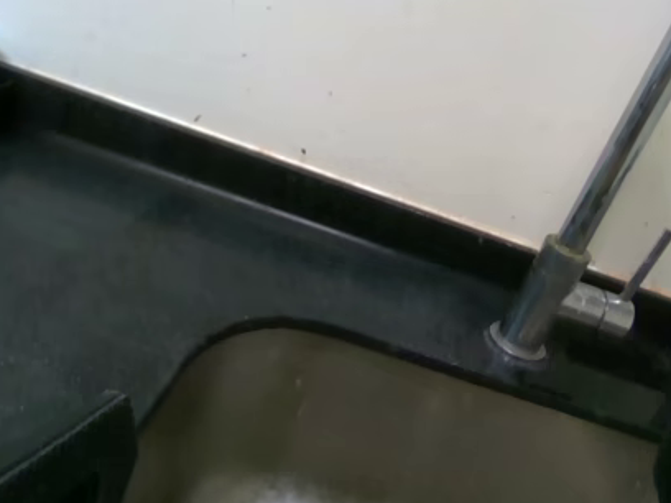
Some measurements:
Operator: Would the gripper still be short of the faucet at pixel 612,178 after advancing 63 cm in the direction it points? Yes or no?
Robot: no
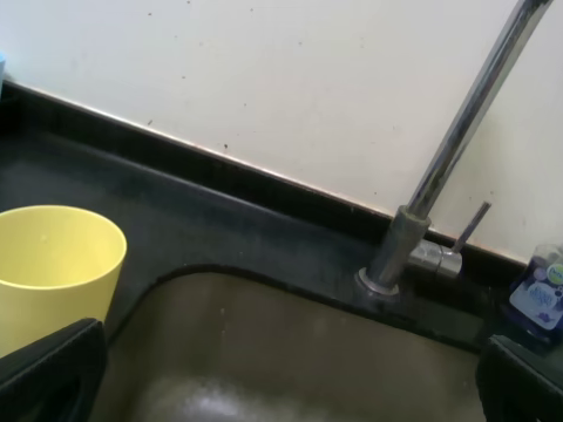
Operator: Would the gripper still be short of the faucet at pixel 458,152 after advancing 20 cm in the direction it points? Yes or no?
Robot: yes
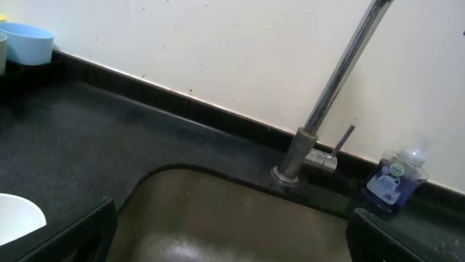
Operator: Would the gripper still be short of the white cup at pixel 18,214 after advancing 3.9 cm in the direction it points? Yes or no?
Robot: yes
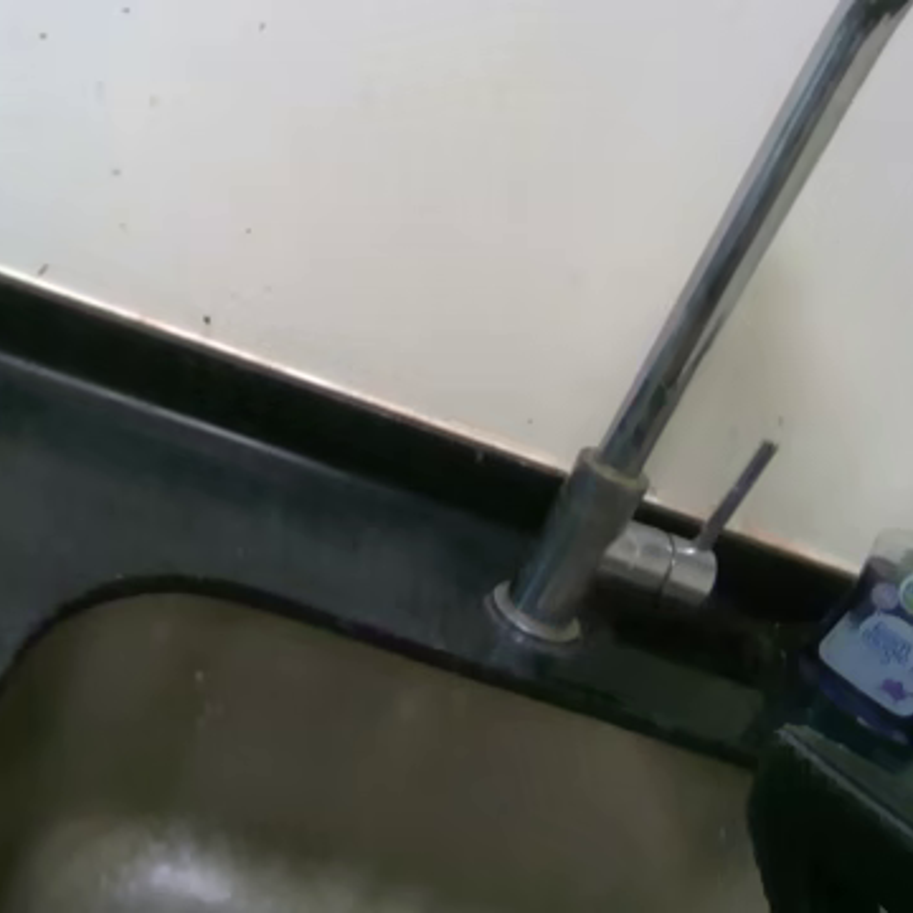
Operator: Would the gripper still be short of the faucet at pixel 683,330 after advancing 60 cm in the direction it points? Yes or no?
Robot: no
